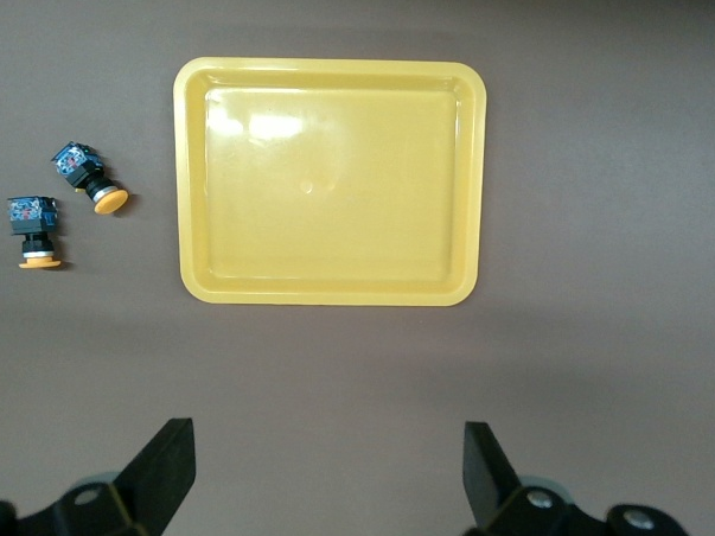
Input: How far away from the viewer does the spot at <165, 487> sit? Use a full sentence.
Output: The spot at <165, 487> sits 12.8 cm from the camera.
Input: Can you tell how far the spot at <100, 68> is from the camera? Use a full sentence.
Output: Relative to the camera, the spot at <100, 68> sits at a depth of 50.9 cm.
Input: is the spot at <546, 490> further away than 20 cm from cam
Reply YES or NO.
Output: NO.
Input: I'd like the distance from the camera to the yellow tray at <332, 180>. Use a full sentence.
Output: The yellow tray at <332, 180> is at a depth of 52.7 cm.
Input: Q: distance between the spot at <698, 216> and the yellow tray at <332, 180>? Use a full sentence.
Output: The direct distance between the spot at <698, 216> and the yellow tray at <332, 180> works out to 43.5 cm.
